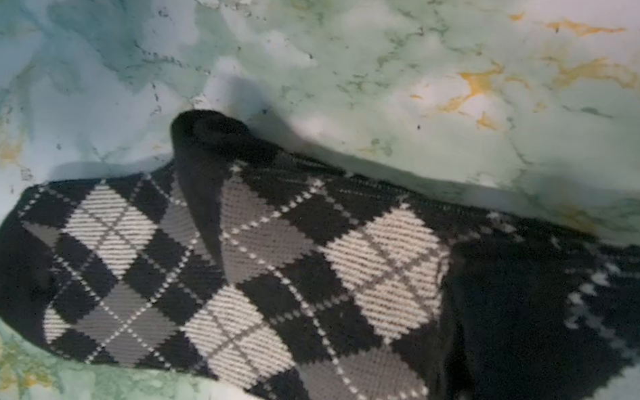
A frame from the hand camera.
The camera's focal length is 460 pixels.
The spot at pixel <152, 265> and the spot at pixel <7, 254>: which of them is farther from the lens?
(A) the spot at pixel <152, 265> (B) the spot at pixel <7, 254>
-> (B)
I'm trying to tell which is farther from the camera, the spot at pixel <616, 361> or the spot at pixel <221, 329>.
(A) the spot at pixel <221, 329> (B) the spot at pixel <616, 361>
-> (A)
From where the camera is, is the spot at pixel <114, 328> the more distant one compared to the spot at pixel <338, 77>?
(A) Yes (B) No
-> (A)
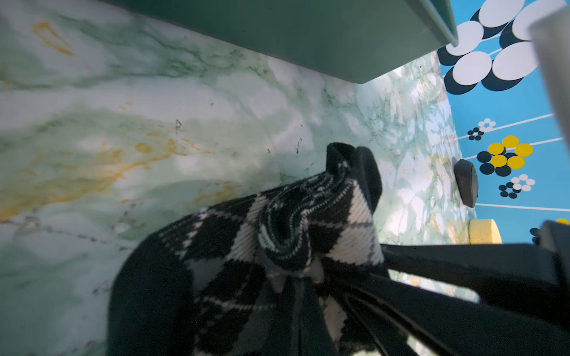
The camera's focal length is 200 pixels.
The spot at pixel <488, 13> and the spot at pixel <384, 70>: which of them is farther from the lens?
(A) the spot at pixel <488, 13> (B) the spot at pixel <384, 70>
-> (A)
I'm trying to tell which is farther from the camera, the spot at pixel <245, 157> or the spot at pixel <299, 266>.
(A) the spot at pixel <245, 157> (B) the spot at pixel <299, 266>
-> (A)
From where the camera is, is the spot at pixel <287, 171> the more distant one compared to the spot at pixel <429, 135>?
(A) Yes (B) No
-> (B)
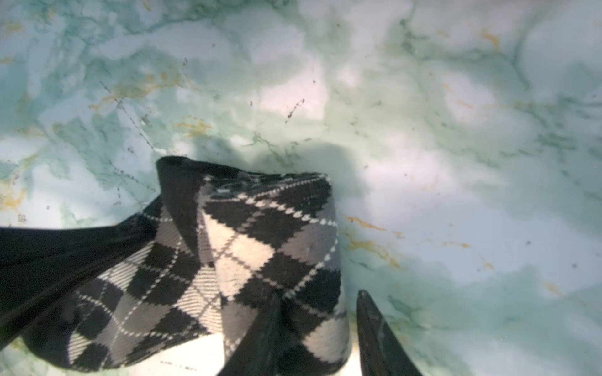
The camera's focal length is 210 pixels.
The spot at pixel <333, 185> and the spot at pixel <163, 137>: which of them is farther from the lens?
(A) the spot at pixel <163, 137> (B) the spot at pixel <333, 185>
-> (A)
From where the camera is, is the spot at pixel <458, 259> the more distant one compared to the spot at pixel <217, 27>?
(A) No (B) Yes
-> (A)
